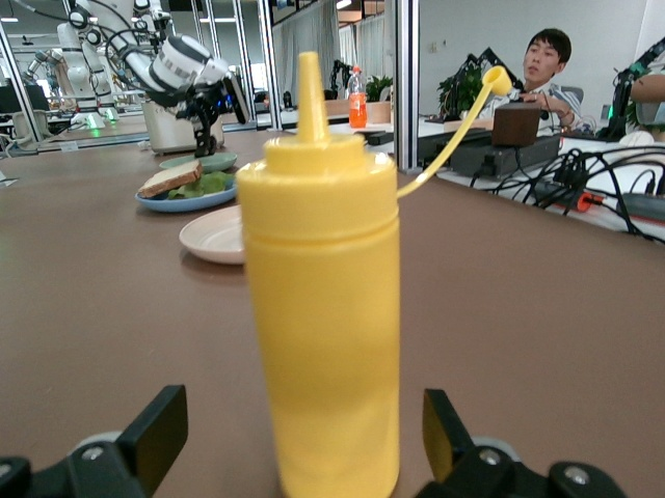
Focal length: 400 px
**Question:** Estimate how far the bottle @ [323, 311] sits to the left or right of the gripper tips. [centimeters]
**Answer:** 0.7 cm right.

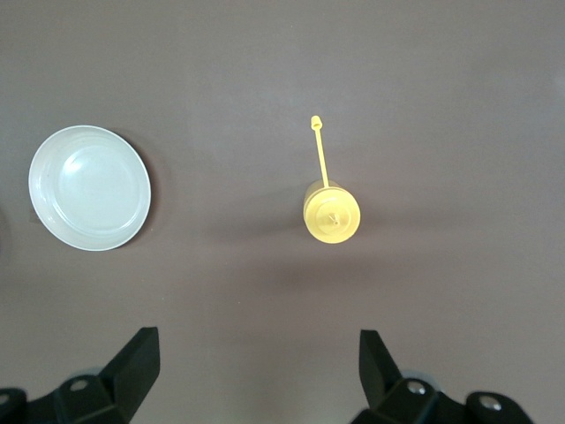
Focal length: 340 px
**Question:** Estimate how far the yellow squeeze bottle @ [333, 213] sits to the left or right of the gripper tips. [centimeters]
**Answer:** 6.6 cm right.

